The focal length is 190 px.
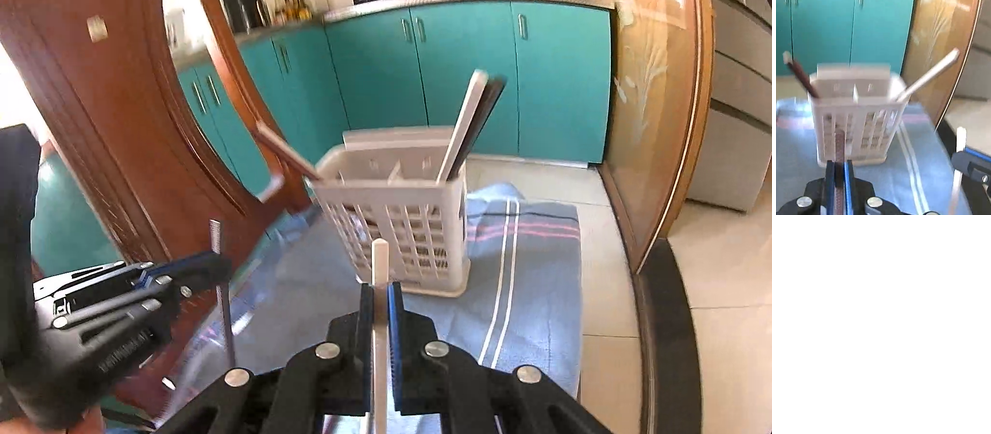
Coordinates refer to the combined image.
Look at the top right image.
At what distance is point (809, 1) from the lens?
1.042 meters

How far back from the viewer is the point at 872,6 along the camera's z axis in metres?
1.192

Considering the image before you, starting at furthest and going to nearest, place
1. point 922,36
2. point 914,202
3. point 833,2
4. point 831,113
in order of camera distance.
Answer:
point 922,36 → point 833,2 → point 914,202 → point 831,113

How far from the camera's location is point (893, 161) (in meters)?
0.379

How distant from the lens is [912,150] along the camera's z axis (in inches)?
15.94

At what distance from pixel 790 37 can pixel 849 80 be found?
1.111m

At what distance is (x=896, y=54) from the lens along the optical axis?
148.2 centimetres

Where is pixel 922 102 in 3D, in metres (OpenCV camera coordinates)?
(0.270, -0.036, 1.264)

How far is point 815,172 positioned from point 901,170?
6.74 inches

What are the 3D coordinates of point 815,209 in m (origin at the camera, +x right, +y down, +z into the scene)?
(-0.028, 0.045, 0.069)

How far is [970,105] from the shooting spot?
1679 mm

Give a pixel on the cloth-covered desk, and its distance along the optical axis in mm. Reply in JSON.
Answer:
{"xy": [907, 182], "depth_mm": 345}

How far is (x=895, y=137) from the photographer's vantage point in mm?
426

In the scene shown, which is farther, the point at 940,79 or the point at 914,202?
the point at 940,79

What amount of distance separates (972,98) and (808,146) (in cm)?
180.1

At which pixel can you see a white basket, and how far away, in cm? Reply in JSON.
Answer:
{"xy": [855, 124], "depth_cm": 29.6}

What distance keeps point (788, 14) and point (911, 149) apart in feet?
3.910

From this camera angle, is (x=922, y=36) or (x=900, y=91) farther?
(x=922, y=36)

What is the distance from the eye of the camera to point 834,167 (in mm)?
112
